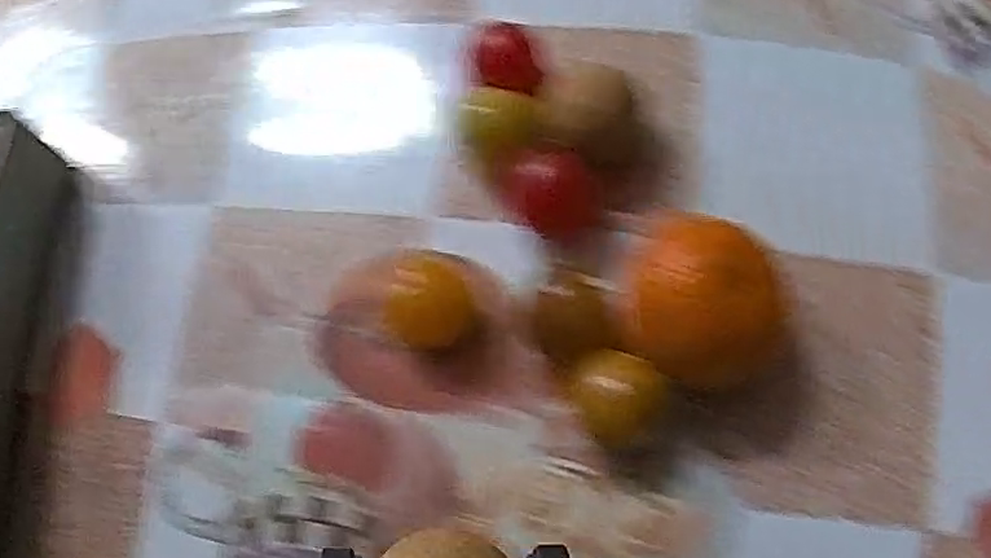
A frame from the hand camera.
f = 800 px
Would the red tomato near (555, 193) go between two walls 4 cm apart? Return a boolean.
True

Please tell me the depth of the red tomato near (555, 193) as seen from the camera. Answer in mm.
Somewhere near 183 mm.

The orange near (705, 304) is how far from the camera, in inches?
Its depth is about 6.1 in.

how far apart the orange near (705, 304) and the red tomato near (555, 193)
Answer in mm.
Somewhere around 48 mm.

